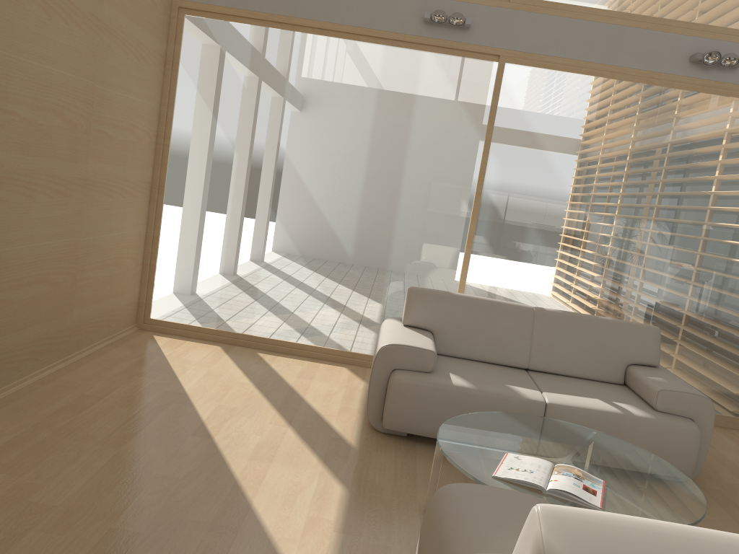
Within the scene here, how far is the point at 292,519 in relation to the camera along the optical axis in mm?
2790

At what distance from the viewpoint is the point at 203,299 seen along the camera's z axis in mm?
5395

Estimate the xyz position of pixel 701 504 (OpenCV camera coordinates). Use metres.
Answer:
(1.41, 0.97, 2.71)

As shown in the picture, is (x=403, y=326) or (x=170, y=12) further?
(x=170, y=12)

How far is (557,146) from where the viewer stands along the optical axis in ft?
16.6

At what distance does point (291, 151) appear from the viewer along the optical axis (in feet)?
17.1

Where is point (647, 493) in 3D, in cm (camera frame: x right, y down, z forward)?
(119, 93, 274)

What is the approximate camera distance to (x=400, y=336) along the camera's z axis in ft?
13.4

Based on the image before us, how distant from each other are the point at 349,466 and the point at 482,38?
3.42 m

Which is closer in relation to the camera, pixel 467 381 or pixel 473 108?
pixel 467 381

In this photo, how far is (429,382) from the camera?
12.4ft

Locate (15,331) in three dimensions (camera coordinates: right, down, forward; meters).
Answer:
(-2.02, 0.31, 3.65)

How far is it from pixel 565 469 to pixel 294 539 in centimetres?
119

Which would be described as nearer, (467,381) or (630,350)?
(467,381)

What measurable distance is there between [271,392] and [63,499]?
6.00 feet

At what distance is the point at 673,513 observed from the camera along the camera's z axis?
259cm

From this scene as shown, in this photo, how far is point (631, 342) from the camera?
4363 mm

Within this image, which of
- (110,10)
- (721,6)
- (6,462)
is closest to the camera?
(6,462)

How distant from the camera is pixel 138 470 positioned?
300 cm

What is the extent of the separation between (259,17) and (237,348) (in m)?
2.67

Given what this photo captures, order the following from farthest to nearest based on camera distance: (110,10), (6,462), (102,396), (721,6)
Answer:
(721,6)
(110,10)
(102,396)
(6,462)

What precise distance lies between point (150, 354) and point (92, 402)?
3.56 feet

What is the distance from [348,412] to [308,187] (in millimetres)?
1943
